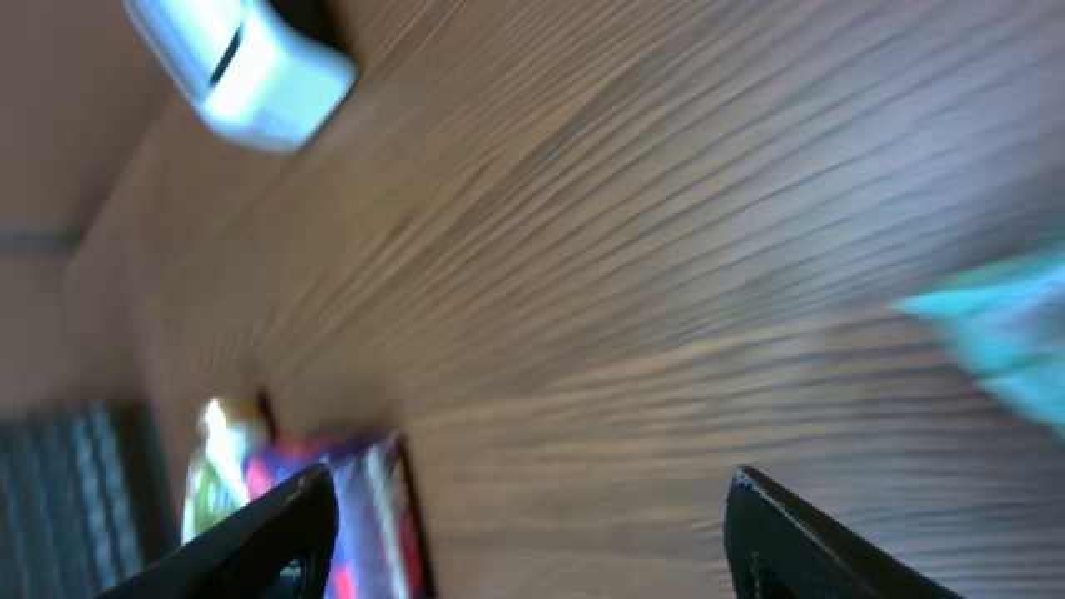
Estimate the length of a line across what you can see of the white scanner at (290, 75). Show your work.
Real span ≈ 12.1 cm
Endpoints: (172, 75), (356, 75)
Apparent span = 356 - 172 = 184 px
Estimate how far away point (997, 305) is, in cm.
16.0
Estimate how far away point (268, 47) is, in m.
0.304
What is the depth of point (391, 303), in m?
0.348
